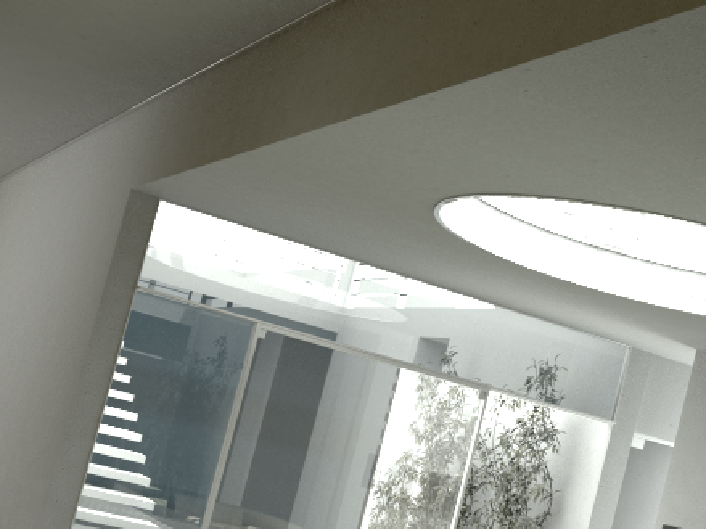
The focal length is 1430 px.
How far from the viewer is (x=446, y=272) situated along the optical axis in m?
9.26

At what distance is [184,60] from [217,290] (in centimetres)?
185

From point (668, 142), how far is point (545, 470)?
670cm

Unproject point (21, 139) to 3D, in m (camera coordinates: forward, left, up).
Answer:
(12.31, 2.77, 1.04)

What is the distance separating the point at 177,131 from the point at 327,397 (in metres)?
2.20

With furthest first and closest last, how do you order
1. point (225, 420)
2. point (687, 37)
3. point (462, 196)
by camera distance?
point (225, 420) > point (462, 196) > point (687, 37)

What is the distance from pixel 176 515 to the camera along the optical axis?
9.26 m

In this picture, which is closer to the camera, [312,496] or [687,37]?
[687,37]

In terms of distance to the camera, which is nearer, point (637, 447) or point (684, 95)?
point (684, 95)

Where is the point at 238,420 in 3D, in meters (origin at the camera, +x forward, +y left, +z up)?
(9.39, 0.75, -1.03)

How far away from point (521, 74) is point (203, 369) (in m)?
5.23

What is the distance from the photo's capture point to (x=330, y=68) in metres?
6.14

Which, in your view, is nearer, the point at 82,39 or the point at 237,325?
the point at 82,39

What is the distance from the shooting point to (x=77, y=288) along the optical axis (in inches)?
390

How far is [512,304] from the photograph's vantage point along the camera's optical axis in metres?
9.98

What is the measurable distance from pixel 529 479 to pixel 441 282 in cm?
191

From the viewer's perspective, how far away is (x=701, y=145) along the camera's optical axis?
475 cm

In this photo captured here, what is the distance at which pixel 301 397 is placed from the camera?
955 cm

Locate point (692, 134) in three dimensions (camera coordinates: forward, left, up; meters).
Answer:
(4.65, -1.11, 0.43)

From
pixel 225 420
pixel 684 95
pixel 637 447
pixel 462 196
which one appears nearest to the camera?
pixel 684 95

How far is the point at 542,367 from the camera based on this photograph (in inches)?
405

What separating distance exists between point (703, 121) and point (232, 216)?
16.8 feet

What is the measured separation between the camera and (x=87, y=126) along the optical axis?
1089 cm
